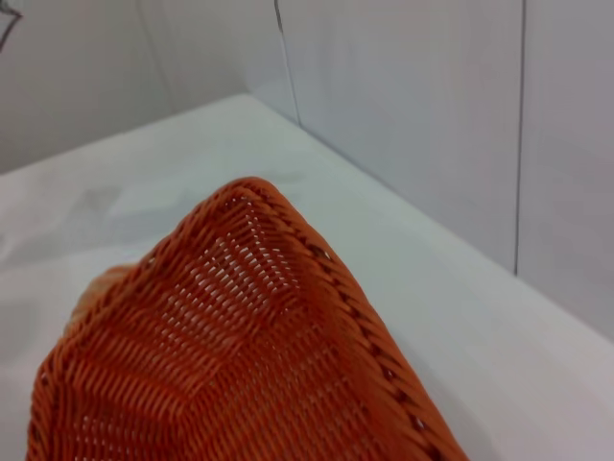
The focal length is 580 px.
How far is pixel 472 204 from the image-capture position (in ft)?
1.549

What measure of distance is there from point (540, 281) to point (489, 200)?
0.071 m

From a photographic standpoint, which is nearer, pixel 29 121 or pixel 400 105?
pixel 400 105

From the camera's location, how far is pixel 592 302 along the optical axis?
1.289 feet

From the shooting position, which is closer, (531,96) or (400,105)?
(531,96)

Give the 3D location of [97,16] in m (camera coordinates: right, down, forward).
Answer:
(-0.397, -0.395, 1.079)

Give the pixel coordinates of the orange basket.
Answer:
(239,365)

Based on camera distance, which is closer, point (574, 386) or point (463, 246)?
point (574, 386)

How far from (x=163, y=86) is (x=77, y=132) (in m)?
0.198

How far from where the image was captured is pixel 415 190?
54.7 cm

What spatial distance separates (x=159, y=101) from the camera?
3.969 ft

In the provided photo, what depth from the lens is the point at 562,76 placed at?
341mm

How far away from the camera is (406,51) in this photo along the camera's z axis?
472 millimetres

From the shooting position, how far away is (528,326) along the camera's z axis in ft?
1.365

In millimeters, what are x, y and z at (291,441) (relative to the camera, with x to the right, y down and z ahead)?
(-13, 126, 351)

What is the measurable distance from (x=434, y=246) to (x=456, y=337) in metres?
0.109

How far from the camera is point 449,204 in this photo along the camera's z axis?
50.4cm

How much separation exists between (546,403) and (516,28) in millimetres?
232
